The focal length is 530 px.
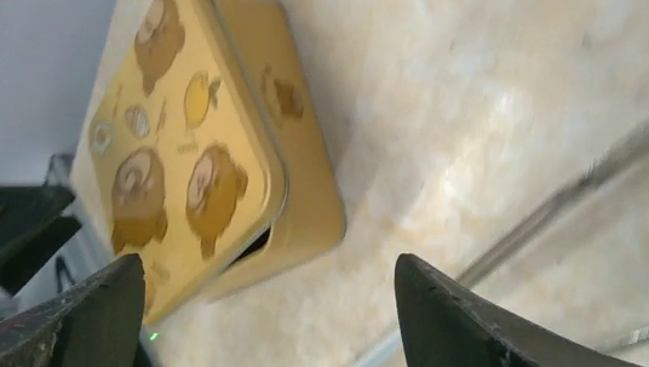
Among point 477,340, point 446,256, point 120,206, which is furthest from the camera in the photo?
point 120,206

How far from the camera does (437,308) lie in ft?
0.361

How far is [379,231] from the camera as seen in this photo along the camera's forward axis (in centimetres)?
30.4

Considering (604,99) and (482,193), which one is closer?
(604,99)

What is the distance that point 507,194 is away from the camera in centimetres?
25.2

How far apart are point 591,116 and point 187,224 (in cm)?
22.2

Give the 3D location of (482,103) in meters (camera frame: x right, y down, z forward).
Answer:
(0.076, -0.039, 0.262)

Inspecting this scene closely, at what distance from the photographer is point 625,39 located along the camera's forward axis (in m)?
0.220

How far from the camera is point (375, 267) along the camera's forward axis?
1.004 feet

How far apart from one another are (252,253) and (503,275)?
133mm

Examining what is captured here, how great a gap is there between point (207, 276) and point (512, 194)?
17.6 centimetres

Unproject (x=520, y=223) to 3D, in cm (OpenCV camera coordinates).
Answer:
(9.0, 1.9, 24.9)

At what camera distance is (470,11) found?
0.266m

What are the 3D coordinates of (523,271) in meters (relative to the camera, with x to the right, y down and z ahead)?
(0.091, 0.041, 0.247)

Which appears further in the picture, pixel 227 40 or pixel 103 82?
pixel 103 82

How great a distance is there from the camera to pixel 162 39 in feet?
1.115

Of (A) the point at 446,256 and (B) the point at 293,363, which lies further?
(B) the point at 293,363

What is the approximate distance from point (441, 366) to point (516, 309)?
0.514ft

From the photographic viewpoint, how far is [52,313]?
92mm

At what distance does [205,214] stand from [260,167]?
5.7cm

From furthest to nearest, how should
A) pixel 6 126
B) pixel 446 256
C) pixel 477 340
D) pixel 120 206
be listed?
1. pixel 6 126
2. pixel 120 206
3. pixel 446 256
4. pixel 477 340

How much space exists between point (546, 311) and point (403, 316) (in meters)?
0.129

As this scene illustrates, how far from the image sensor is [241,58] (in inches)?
12.10
